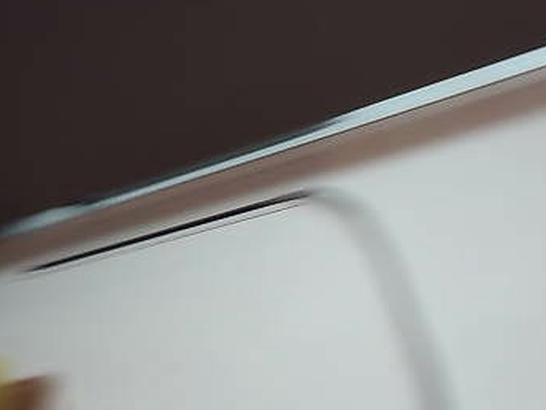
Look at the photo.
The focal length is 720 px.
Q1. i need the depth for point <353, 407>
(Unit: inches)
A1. 14.3 inches

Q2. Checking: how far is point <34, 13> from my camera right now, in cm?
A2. 79.8 centimeters

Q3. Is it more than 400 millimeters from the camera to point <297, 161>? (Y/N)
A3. Y

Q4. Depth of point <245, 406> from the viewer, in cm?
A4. 41.5 centimeters

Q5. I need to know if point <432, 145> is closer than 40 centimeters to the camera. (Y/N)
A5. N

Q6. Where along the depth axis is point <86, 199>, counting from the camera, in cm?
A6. 93.9 centimeters

